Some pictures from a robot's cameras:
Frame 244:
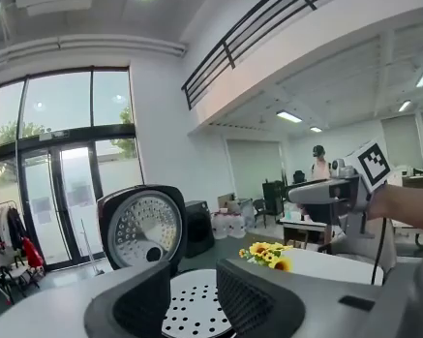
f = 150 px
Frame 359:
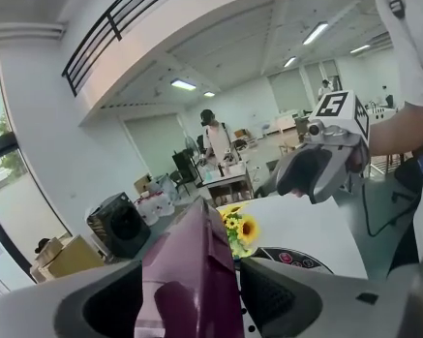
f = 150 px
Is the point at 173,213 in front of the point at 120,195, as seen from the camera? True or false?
False
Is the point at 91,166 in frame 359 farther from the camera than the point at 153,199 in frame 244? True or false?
True
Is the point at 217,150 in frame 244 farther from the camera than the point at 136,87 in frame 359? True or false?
True
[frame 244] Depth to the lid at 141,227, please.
About 0.35 metres
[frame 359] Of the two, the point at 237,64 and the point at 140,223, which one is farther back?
The point at 237,64
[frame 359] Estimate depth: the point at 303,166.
About 0.24 metres
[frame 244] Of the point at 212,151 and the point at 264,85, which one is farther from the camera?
The point at 212,151
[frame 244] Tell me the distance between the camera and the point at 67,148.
About 2.13 metres
